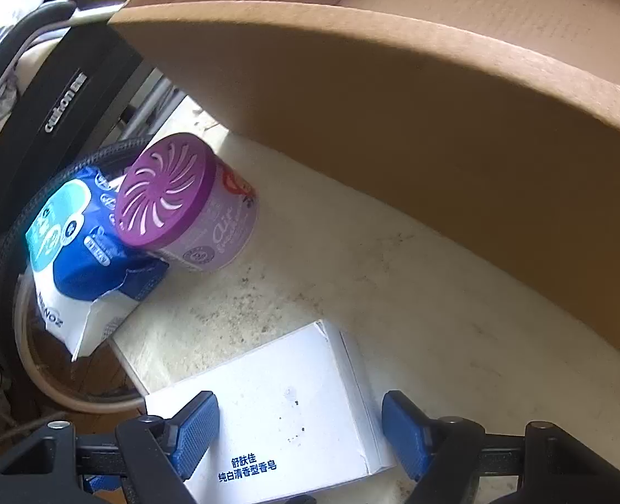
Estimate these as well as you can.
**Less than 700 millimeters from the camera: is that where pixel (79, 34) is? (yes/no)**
yes

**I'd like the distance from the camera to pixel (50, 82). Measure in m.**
Roughly 0.400 meters.

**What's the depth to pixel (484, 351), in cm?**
Maybe 15.2 centimeters.

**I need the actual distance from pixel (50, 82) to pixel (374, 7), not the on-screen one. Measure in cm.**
39.8 centimeters

